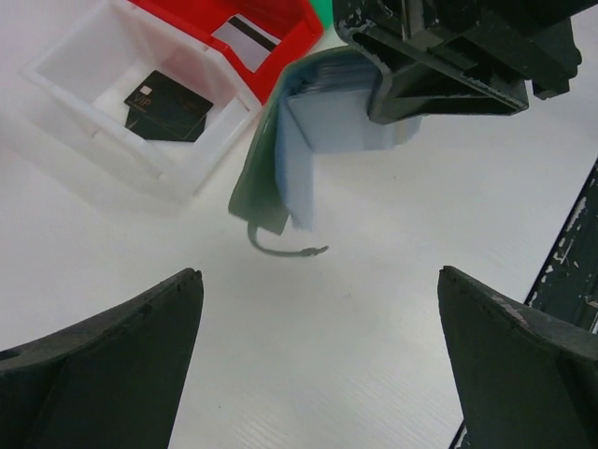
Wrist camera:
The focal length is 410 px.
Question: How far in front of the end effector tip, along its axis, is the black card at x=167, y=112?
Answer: 0.294 metres

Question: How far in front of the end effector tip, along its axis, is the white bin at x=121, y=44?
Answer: 0.343 metres

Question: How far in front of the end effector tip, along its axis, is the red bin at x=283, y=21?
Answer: 0.395 metres

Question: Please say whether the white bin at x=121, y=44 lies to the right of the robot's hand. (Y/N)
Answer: N

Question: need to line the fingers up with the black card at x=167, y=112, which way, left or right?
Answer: left

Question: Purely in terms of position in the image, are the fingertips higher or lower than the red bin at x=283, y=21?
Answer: lower

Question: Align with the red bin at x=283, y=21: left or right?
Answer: left

